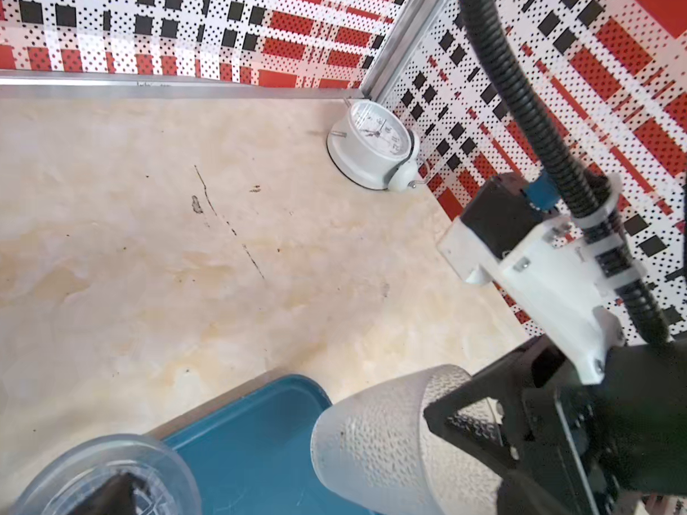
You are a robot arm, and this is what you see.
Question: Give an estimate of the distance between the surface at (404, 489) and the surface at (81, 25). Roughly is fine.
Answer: 52 cm.

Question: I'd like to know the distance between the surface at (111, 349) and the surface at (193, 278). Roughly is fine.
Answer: 9 cm.

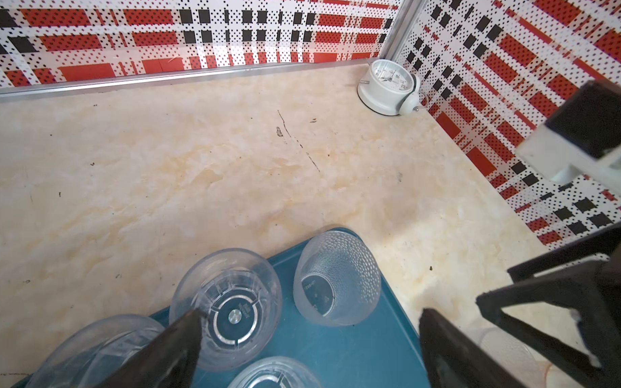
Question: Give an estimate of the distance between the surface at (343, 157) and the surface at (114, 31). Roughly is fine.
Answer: 42 cm.

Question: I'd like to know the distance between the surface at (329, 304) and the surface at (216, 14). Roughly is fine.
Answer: 50 cm.

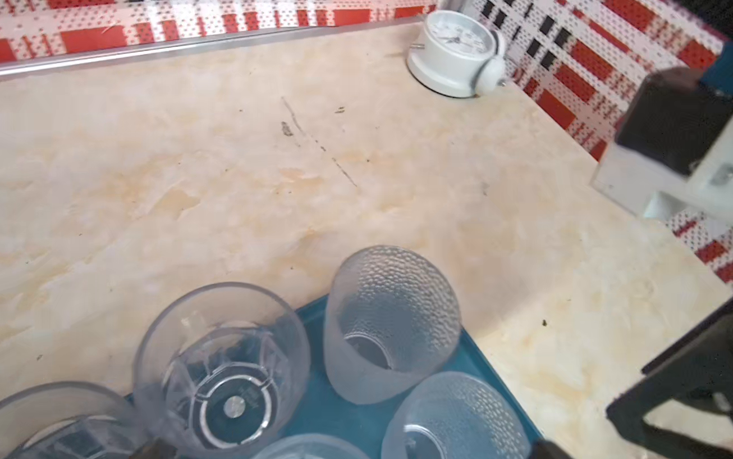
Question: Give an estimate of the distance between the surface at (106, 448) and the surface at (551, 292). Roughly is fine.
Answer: 39 cm.

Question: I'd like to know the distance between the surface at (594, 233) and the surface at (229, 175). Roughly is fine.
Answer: 41 cm.

